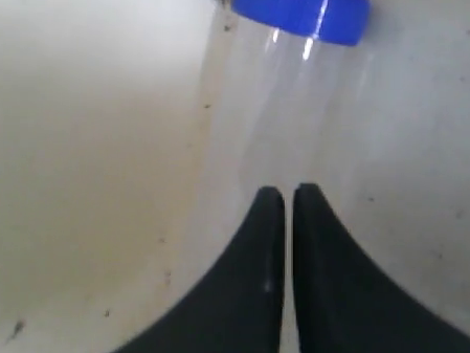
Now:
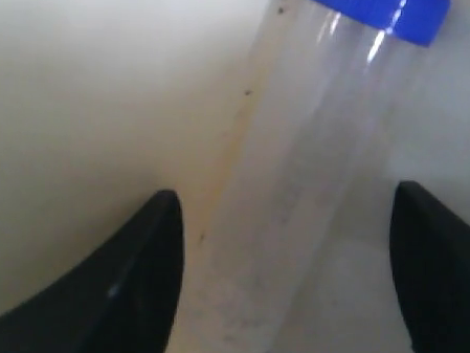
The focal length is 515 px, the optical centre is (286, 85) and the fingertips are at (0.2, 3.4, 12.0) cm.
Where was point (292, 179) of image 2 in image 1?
[250, 180]
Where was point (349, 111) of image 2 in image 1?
[291, 113]
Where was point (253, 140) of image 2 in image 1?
[211, 150]
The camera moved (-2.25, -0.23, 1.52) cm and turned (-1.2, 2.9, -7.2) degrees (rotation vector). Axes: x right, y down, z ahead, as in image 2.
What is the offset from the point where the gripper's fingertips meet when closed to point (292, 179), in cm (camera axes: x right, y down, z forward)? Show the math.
Same point in image 1: (250, 180)
Lens distortion: small
With the camera's turn undone = (250, 180) rotated by (1.2, -2.9, 7.2) degrees = (213, 162)
Shift in x = 213 − 292 = -79 px
Pixels from centre = 213 − 286 = -73 px
Depth = (focal length × move right − pixels from centre × move ahead) / shift = (515 × (-2.25) − (-73) × 1.52) / (-79) = (-1158.75 − (-110.96)) / (-79) = -1047.79 / (-79) = 13.3 cm
Right of the camera = (x − centre x) × depth / focal length = (292 − 286) × 13.3 / 515 = 0.2 cm
Down from the camera = (y − centre y) × depth / focal length = (179 − 85) × 13.3 / 515 = 2.4 cm
From the fingertips = (right, down, depth) − fingertips = (0.2, 2.4, 13.3) − (0.2, 3.4, 12.0) = (0.0, -1.0, 1.3) cm
Between the fingers? no
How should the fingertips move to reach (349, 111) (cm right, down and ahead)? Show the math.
Same point in image 1: (291, 113)
Lens distortion: small
With the camera's turn undone = (291, 113) rotated by (1.2, -2.9, 7.2) degrees = (262, 101)
Shift in x = 262 − 349 = -87 px
Pixels from centre = 262 − 286 = -24 px
Depth = (focal length × move right − pixels from centre × move ahead) / shift = (515 × (-2.25) − (-24) × 1.52) / (-87) = (-1158.75 − (-36.48)) / (-87) = -1122.27 / (-87) = 12.9 cm
Right of the camera = (x − centre x) × depth / focal length = (349 − 286) × 12.9 / 515 = 1.6 cm
Down from the camera = (y − centre y) × depth / focal length = (111 − 85) × 12.9 / 515 = 0.7 cm
From the fingertips = (right, down, depth) − fingertips = (1.6, 0.7, 12.9) − (0.2, 3.4, 12.0) = (1.4, -2.7, 0.9) cm
Between the fingers? no
